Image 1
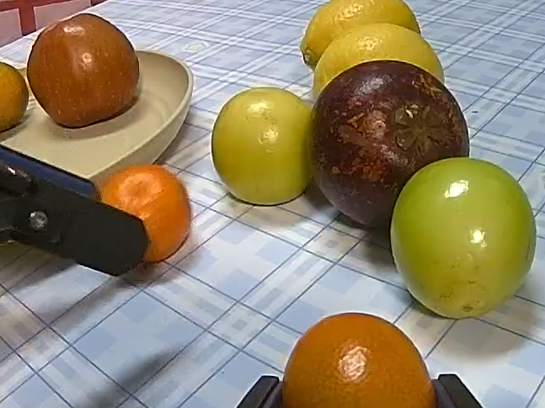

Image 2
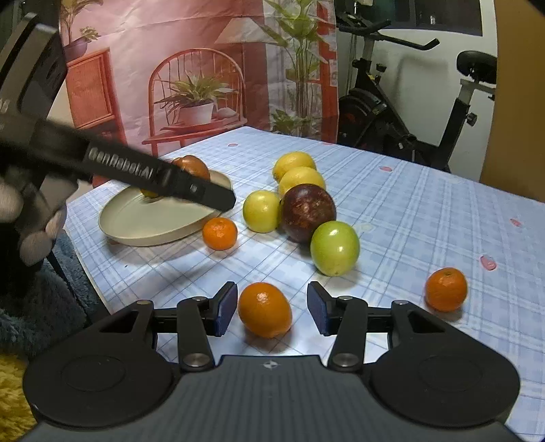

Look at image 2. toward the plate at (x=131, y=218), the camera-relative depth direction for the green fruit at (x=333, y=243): farther
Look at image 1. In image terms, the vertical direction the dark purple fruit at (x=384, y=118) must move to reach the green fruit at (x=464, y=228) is down.
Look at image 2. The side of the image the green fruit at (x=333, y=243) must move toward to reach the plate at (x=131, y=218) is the left.
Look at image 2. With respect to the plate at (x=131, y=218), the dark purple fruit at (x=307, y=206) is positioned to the right in the frame.
